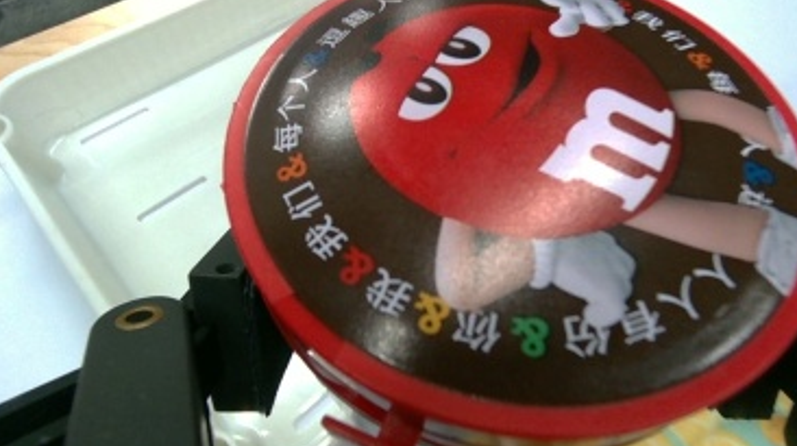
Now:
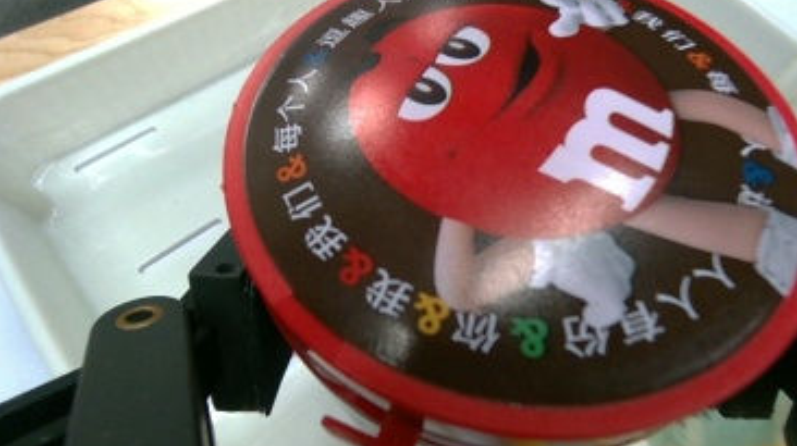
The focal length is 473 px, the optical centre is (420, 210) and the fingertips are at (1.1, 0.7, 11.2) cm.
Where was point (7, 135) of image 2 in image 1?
[26, 111]
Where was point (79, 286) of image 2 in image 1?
[89, 231]
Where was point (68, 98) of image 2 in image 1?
[76, 82]
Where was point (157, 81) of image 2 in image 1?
[150, 69]
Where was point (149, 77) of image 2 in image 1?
[142, 65]
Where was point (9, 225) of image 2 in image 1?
[34, 181]
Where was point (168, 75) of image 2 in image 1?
[159, 63]
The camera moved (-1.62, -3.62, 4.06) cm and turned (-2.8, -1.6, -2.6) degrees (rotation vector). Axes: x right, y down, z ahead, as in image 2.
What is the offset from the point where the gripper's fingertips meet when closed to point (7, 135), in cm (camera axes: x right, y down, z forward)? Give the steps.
Match in image 1: (26, 111)
Lens distortion: small
With the camera's turn undone = (26, 111) rotated by (2.8, 1.6, 2.6) degrees = (49, 72)
Disparity in y = 72 − 135 = -63 px
Pixels from centre = 72 − 210 = -138 px
Depth = (focal length × move down − pixels from centre × move ahead) / disparity = (473 × (-3.62) − (-138) × 4.06) / (-63) = (-1712.26 − (-560.28)) / (-63) = -1151.98 / (-63) = 18.3 cm
Right of the camera = (x − centre x) × depth / focal length = (7 − 420) × 18.3 / 473 = -16.0 cm
Down from the camera = (y − centre y) × depth / focal length = (135 − 210) × 18.3 / 473 = -2.9 cm
From the fingertips = (right, down, depth) − fingertips = (-16.0, -2.9, 18.3) − (1.1, 0.7, 11.2) = (-17.1, -3.6, 7.1) cm
Between the fingers? no
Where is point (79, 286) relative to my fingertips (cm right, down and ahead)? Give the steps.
Match in image 1: (89, 231)
Lens distortion: small
With the camera's turn undone = (89, 231) rotated by (2.8, 1.6, 2.6) degrees = (108, 193)
Disparity in y = 193 − 286 = -93 px
Pixels from centre = 193 − 210 = -17 px
Depth = (focal length × move down − pixels from centre × move ahead) / disparity = (473 × (-3.62) − (-17) × 4.06) / (-93) = (-1712.26 − (-69.02)) / (-93) = -1643.24 / (-93) = 17.7 cm
Right of the camera = (x − centre x) × depth / focal length = (79 − 420) × 17.7 / 473 = -12.8 cm
Down from the camera = (y − centre y) × depth / focal length = (286 − 210) × 17.7 / 473 = 2.8 cm
From the fingertips = (right, down, depth) − fingertips = (-12.8, 2.8, 17.7) − (1.1, 0.7, 11.2) = (-13.9, 2.1, 6.5) cm
Between the fingers? no
